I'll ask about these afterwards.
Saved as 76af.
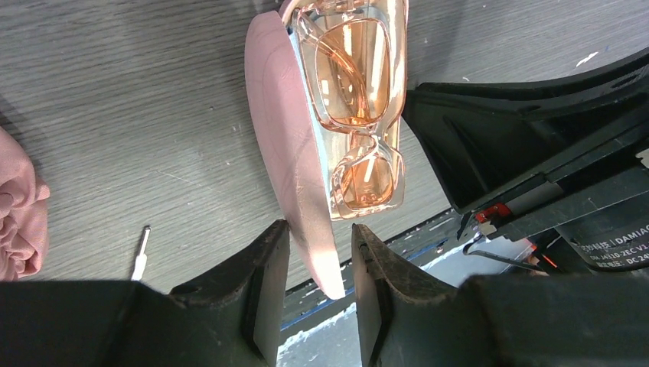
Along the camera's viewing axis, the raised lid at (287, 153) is 0.117 meters out.
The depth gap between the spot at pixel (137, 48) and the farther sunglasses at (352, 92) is 0.028 meters.
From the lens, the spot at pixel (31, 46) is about 0.110 meters away.
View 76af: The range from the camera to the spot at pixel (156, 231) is 0.189 meters.
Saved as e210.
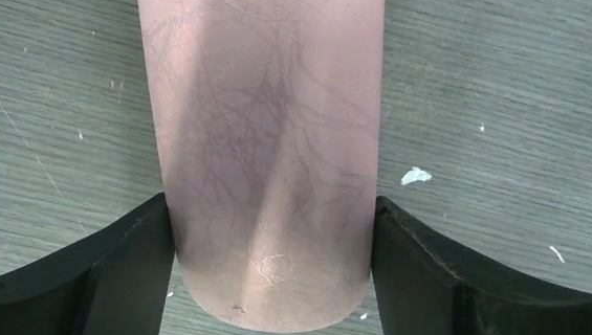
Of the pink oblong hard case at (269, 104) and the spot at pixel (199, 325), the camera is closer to the pink oblong hard case at (269, 104).
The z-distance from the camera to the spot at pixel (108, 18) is 0.137 meters.
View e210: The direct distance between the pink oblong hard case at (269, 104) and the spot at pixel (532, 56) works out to 0.093 meters.
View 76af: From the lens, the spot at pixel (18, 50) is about 0.109 meters away.
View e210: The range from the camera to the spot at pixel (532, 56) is 0.145 meters.
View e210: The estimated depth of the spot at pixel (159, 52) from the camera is 0.105 meters.
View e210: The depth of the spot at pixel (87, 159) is 0.155 meters.
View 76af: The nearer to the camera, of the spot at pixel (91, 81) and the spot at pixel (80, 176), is the spot at pixel (91, 81).
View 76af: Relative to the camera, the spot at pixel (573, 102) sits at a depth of 0.134 meters.
